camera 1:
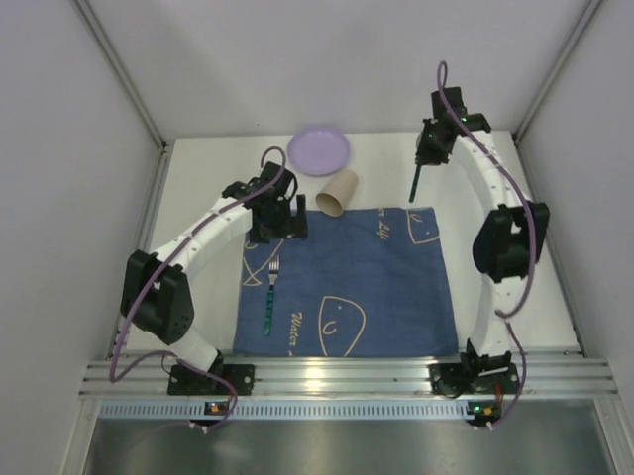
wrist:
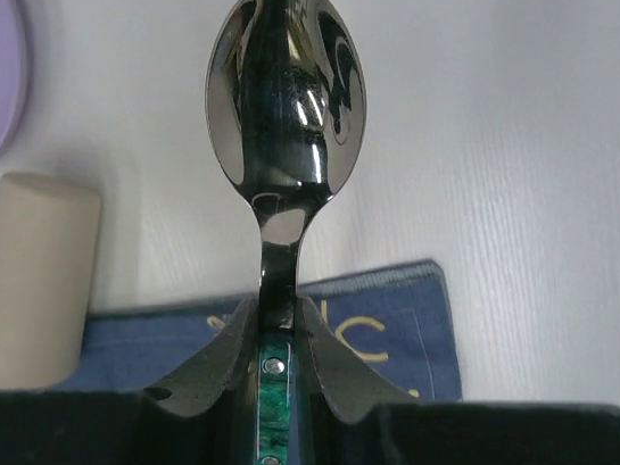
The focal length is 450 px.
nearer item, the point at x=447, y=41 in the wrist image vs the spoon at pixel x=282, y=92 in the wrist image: the spoon at pixel x=282, y=92 in the wrist image
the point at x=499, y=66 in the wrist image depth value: 26.0 cm
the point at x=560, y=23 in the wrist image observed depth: 25.1 cm
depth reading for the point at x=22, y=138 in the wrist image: 31.4 cm
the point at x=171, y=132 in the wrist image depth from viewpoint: 29.7 cm
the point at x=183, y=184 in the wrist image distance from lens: 30.4 cm
